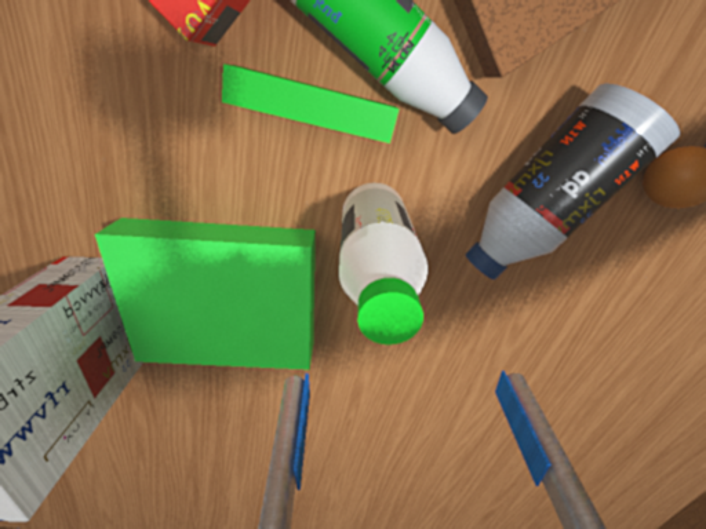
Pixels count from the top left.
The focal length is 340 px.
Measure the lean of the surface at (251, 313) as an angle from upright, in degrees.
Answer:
90°
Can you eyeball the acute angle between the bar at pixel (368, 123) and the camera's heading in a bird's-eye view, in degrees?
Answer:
77°
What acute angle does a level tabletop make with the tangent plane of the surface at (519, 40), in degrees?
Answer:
0°
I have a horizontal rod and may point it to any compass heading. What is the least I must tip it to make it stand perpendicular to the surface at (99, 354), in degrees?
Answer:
0°
